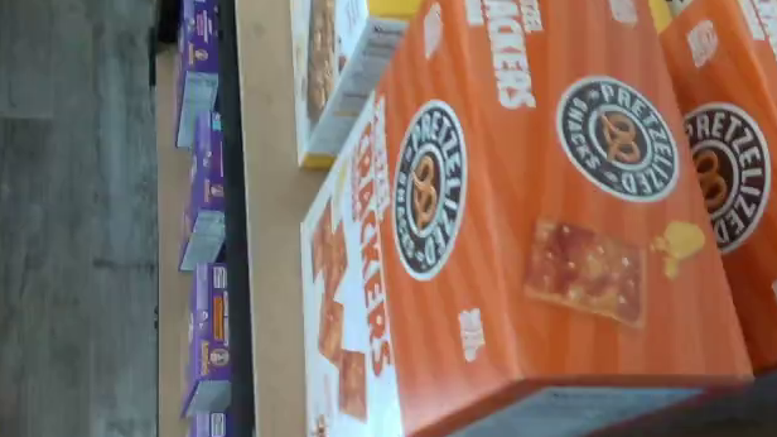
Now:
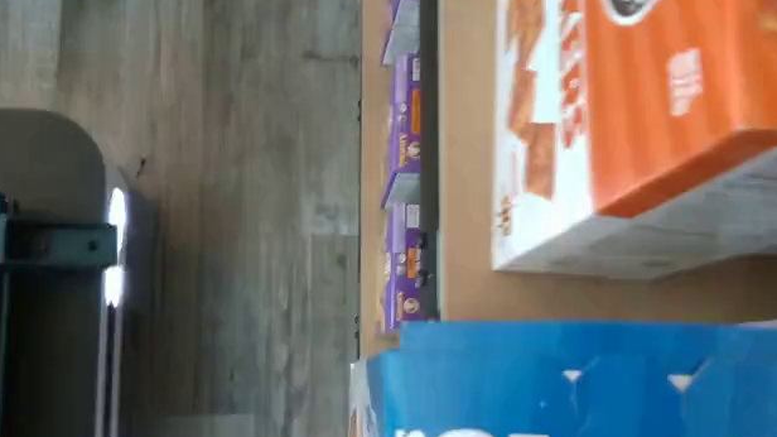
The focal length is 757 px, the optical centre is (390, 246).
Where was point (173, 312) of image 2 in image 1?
out of view
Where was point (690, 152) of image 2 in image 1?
[482, 392]
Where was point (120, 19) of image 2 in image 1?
out of view
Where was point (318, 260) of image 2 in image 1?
out of view
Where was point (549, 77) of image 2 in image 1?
[356, 311]
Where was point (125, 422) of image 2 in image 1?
out of view
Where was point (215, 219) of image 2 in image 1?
out of view
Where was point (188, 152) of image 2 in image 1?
out of view
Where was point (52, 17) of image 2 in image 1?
out of view
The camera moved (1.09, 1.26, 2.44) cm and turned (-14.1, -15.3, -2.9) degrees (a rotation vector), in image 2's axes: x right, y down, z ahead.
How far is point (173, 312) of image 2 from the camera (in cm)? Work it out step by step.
In image 1: out of view, so can't triangulate
Estimated depth ~ 102.8 cm
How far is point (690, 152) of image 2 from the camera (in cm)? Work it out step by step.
In image 1: (482, 392)
Lens distortion: small
Without the rotation = (482, 392) rotated by (14.1, 15.3, 2.9) degrees = (693, 216)
Shift in y = 216 - 152 = 64 px
Pixels from centre = 216 - 246 = -30 px
Depth = (focal length * move down - pixels from centre * move ahead) / shift = (757 * 1.26 - (-30) * 2.44) / 64 = (953.82 - (-73.2)) / 64 = 1027.02 / 64 = 16.0 cm
